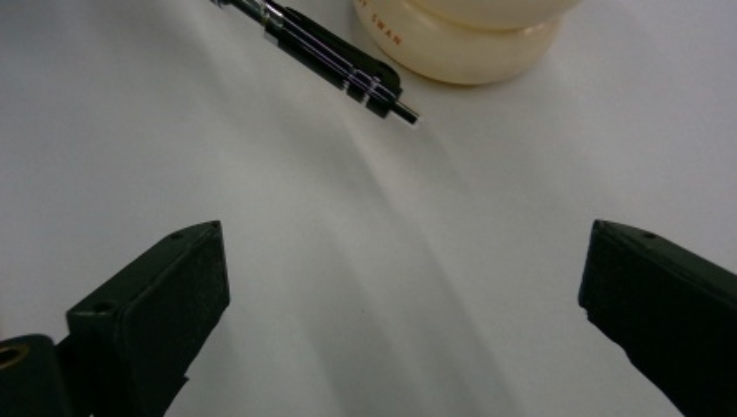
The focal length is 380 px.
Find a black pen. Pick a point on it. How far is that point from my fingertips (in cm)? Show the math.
Where the fingertips would meet: at (397, 230), depth ≈ 11.2 cm
Black pen: at (351, 70), depth ≈ 11.9 cm
Forward = object depth − fingertip depth = 11.9 − 11.2 = 0.7 cm
Right of the fingertips ≈ -1.4 cm
Down from the fingertips ≈ -5.0 cm
Total distance = √(forward² + right² + down²) = √(0.7² + (-1.4)² + (-5.0)²) = 5.2 cm
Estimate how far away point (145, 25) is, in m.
0.169
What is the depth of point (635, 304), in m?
0.075
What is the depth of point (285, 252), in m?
0.138
